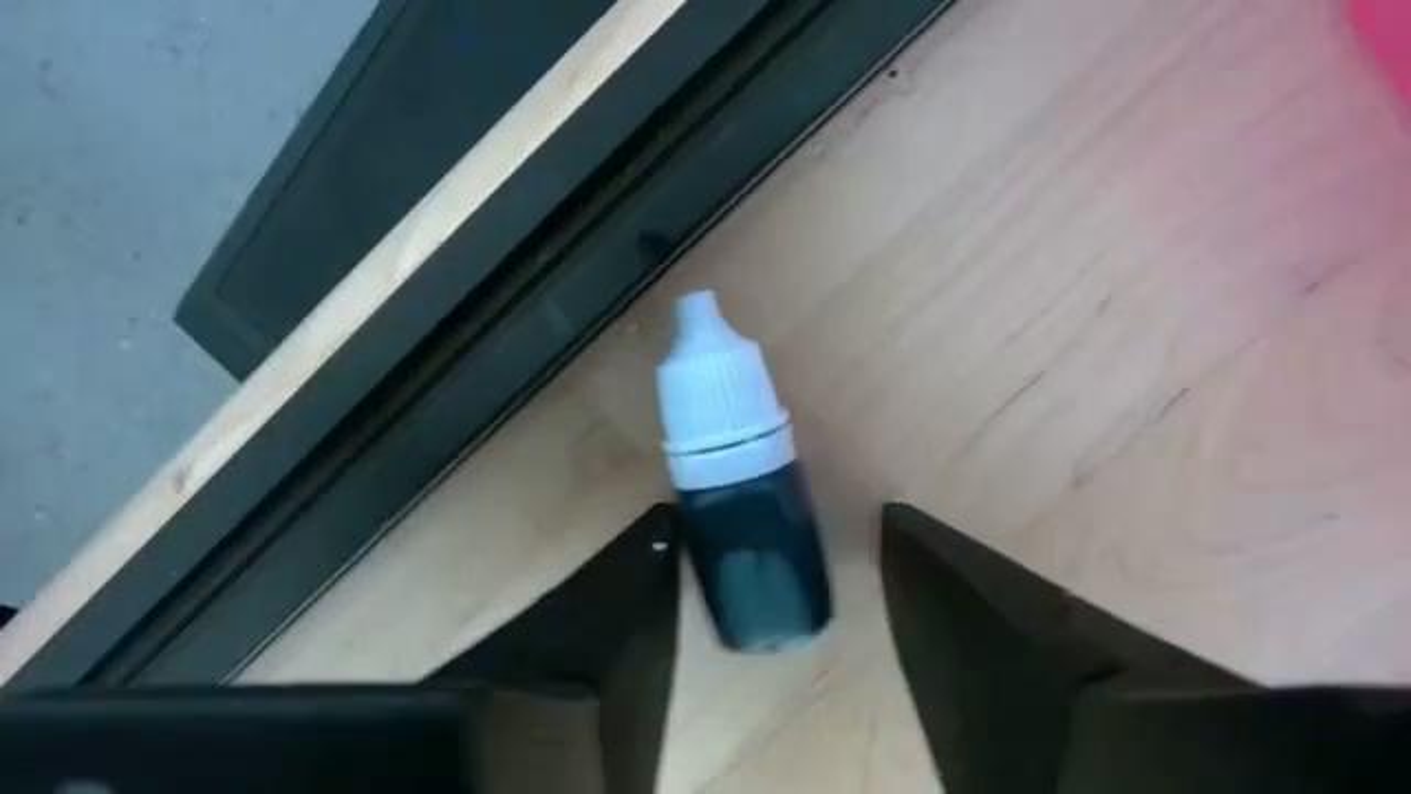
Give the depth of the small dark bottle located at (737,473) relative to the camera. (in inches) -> About 3.5 in.
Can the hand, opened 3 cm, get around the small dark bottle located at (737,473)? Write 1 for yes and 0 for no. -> 1
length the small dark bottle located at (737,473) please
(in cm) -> It comes to about 4.8 cm.
